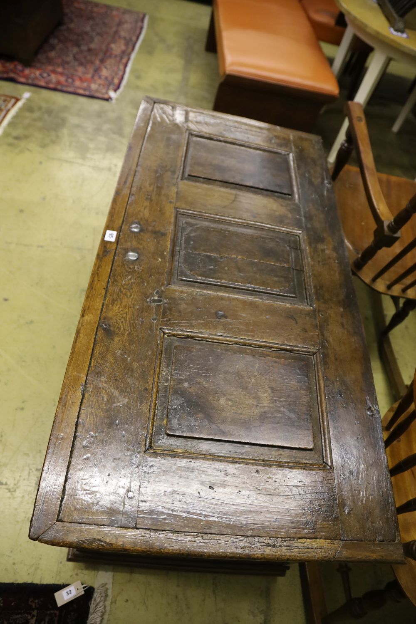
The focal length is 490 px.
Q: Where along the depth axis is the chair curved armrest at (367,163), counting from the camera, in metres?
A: 1.379 m
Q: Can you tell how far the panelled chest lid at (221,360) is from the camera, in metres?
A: 1.030 m
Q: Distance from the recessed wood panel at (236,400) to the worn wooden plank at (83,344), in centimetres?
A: 33.0 cm
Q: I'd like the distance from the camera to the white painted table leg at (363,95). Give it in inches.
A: 80.9 in
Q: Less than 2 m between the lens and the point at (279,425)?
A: Yep
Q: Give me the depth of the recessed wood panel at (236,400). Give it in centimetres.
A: 98.7 cm
